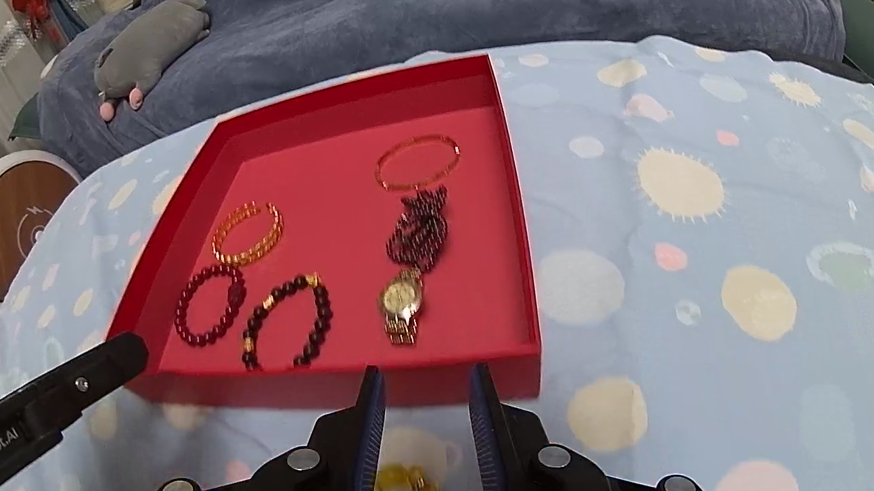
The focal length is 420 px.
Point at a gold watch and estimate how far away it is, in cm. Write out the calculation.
Position in the image: (402, 295)
Edge pixels: (378, 303), (419, 308)
Apparent span = sqrt((419 - 378)^2 + (308 - 303)^2) = 41 px
Actual span: about 2.1 cm
Distance from the camera = focal length * actual span / apparent span = 420 * 2.1 / 41 = 21.5 cm
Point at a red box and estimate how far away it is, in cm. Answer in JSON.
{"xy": [305, 155], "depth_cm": 33.7}
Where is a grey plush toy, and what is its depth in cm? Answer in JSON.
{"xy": [132, 63], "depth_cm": 83.9}
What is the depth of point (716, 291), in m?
0.179
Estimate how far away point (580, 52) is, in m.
0.354
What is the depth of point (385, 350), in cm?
20.8
